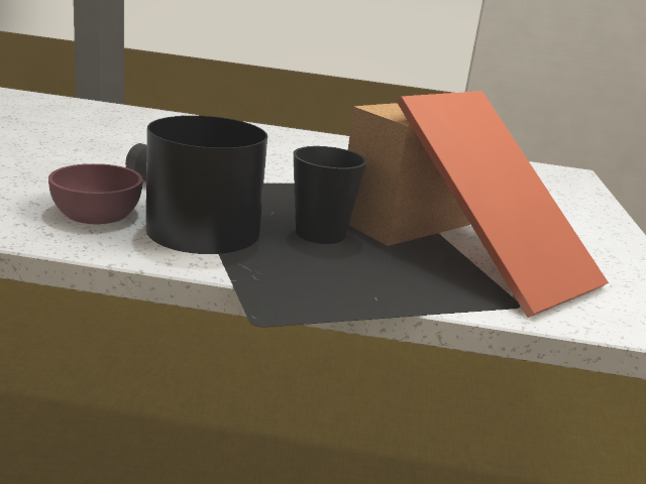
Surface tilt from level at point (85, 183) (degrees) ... 72
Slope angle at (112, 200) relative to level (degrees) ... 85
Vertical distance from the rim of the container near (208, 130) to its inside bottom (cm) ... 10.3
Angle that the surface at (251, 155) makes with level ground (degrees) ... 90
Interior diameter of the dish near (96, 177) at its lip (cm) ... 8.6
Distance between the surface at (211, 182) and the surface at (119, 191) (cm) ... 11.2
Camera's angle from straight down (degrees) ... 67
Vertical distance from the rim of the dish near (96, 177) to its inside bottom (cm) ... 3.6
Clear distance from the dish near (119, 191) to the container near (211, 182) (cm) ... 1.2
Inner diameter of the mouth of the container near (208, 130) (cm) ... 11.3
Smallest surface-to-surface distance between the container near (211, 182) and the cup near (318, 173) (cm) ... 2.8
